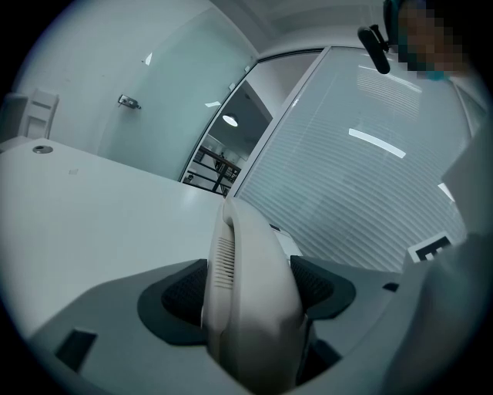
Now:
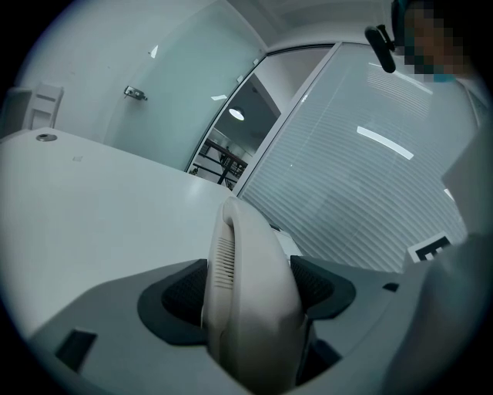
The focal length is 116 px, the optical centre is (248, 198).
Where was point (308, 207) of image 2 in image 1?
[304, 209]
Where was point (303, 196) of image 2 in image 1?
[299, 198]
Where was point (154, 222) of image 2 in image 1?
[150, 232]
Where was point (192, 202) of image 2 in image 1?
[188, 210]
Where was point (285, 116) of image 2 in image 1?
[276, 120]
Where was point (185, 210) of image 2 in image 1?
[180, 218]
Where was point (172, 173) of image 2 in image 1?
[167, 182]
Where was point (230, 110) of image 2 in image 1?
[224, 117]
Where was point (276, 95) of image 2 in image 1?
[268, 99]
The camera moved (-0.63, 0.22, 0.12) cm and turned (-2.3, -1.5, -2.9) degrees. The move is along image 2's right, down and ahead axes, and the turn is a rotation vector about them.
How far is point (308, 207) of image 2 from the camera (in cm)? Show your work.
Match in image 1: (304, 209)
Lens distortion: small
Corrected for the turn = (304, 209) rotated by (2.3, 1.5, 2.9) degrees = (307, 207)
Disparity in x = 307 - 308 = -1 px, too small to triangulate
Depth ≈ 45.2 cm
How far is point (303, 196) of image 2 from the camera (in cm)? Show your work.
Match in image 1: (299, 198)
Lens distortion: small
Corrected for the turn = (299, 198) rotated by (2.3, 1.5, 2.9) degrees = (303, 196)
Disparity in x = 303 - 303 = 0 px, too small to triangulate
Depth ≈ 47.2 cm
